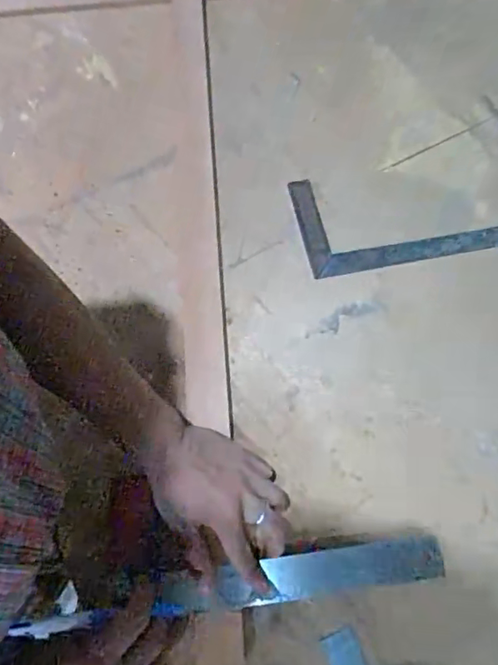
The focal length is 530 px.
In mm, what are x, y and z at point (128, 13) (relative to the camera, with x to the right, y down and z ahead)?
(-171, -452, 722)

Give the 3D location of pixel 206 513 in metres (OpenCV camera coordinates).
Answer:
(-0.037, 0.159, 0.489)

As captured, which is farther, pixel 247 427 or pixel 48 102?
pixel 48 102

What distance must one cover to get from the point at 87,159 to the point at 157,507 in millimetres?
422

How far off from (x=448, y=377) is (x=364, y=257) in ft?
0.527

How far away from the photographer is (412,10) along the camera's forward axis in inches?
31.52

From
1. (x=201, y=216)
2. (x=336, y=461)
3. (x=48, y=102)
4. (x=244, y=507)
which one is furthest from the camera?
(x=48, y=102)

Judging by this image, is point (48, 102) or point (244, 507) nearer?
point (244, 507)

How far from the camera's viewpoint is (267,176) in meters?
0.649

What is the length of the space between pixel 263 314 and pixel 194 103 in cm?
28.1

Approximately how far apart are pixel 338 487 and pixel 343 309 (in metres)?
0.189

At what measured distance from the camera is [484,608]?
0.518 m

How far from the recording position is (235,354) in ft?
1.934

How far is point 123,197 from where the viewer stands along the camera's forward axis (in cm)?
63.0

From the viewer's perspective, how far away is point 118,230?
622 millimetres

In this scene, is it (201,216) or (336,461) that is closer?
(336,461)

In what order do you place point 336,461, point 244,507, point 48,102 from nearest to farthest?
1. point 244,507
2. point 336,461
3. point 48,102

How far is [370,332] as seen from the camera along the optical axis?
0.597 metres

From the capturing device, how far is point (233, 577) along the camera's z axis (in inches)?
19.61

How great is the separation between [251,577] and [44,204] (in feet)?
1.521

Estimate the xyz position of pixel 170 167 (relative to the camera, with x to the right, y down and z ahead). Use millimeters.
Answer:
(-95, -200, 630)

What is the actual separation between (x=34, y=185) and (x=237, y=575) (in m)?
0.488

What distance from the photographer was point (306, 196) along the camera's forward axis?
0.633m
